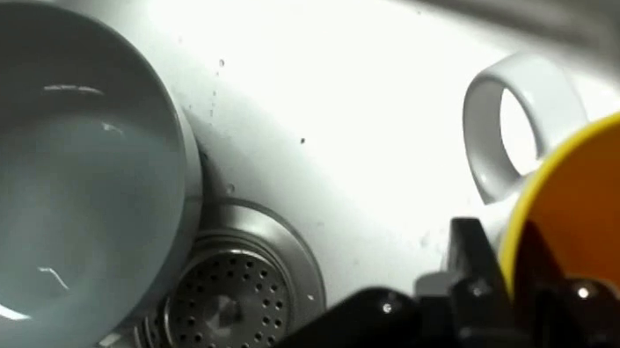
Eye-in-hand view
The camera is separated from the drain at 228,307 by 34.5 cm.
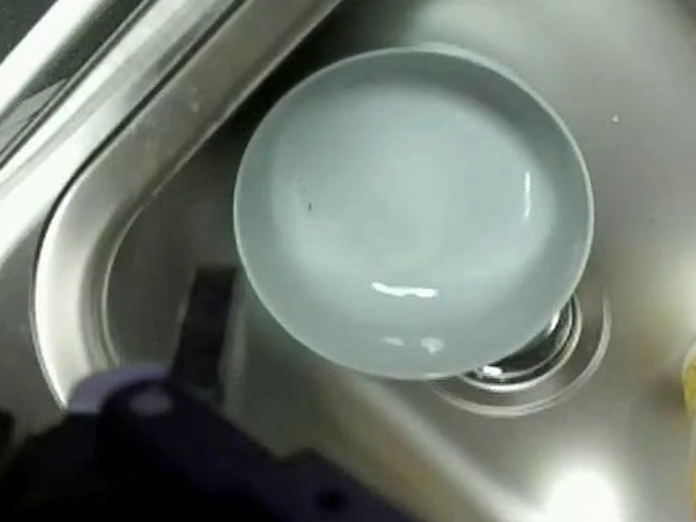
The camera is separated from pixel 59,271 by 44.2 cm.
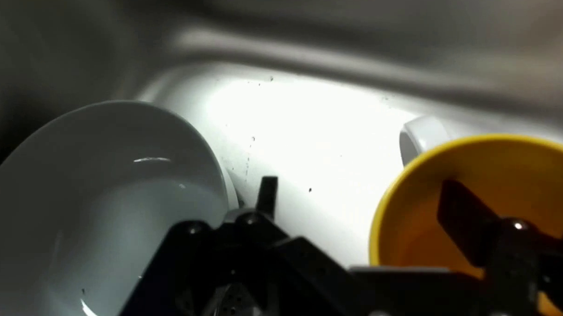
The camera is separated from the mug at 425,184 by 15.1 cm.
